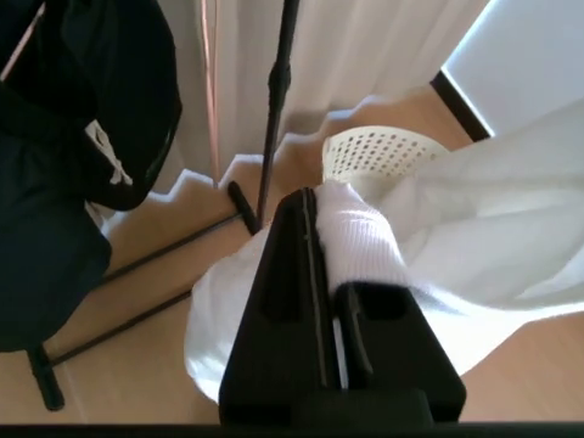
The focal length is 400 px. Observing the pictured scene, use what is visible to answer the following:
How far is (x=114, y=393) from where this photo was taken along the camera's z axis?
45.15 inches

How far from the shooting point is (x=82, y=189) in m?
0.516

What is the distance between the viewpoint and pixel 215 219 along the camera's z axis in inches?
54.44

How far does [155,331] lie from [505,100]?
143.6cm

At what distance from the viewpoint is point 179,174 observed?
134.3 cm

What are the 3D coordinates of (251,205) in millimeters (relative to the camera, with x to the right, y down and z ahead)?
(-147, -50, 1417)

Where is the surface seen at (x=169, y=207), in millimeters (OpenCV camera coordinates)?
(-425, -41, 1379)

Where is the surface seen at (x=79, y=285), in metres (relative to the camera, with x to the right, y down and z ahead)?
(-0.290, 0.090, 0.539)

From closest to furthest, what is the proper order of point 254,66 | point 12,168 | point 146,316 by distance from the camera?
point 12,168 → point 254,66 → point 146,316

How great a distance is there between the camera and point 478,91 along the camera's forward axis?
1.530 metres

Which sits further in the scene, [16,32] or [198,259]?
[198,259]

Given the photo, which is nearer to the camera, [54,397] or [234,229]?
[54,397]

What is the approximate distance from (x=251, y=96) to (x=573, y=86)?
3.202ft

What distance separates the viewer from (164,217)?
1.363 metres

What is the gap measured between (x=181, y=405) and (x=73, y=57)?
1.029 meters

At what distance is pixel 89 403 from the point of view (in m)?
1.129

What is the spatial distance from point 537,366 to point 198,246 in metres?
1.208

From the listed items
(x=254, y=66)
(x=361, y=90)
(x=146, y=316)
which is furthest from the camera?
(x=361, y=90)

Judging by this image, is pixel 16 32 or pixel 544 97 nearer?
pixel 16 32

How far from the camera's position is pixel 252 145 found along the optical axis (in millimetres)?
1415

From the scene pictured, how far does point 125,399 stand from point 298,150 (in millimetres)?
1004

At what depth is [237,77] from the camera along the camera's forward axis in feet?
3.523

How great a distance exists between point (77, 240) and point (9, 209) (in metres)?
0.165
